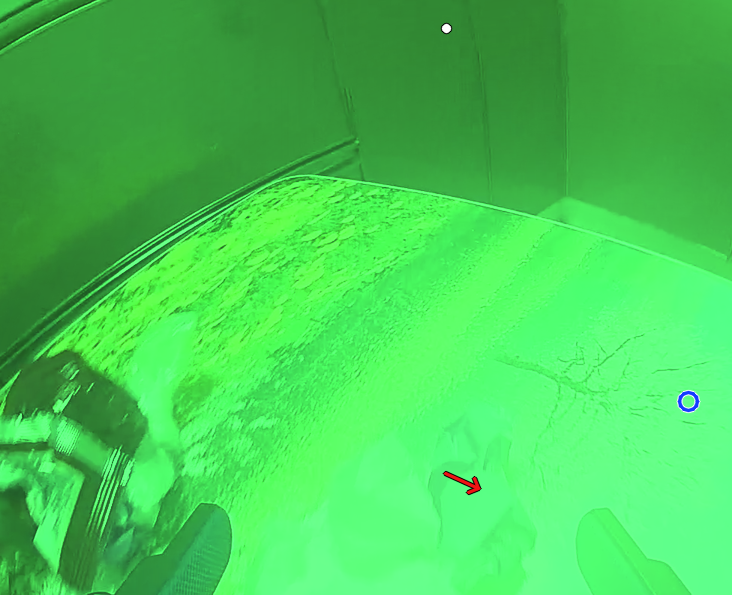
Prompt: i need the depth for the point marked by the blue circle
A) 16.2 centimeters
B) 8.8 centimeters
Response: A) 16.2 centimeters

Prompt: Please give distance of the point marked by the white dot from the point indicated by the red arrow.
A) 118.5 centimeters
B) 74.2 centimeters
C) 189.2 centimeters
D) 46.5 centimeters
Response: B) 74.2 centimeters

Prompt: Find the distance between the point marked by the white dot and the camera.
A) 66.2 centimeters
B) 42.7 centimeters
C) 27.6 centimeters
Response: A) 66.2 centimeters

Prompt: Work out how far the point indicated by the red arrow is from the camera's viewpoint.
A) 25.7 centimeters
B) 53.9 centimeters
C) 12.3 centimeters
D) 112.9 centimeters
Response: C) 12.3 centimeters

